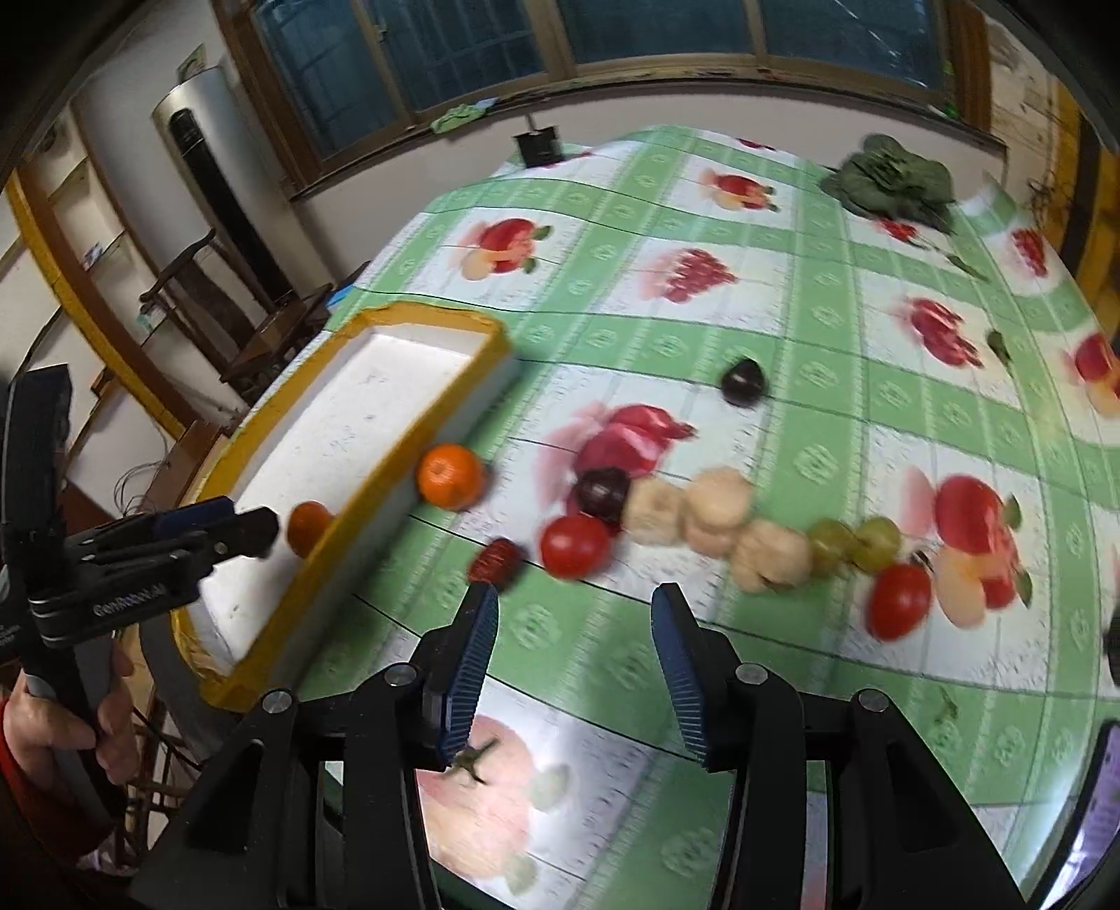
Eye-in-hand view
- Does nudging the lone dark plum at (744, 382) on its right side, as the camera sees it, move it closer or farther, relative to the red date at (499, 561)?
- Closer
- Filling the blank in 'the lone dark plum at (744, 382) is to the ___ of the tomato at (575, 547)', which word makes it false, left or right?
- Left
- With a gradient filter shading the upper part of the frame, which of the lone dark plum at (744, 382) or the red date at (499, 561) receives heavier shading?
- The lone dark plum
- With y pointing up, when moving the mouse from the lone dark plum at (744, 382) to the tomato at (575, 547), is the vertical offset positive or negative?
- Negative
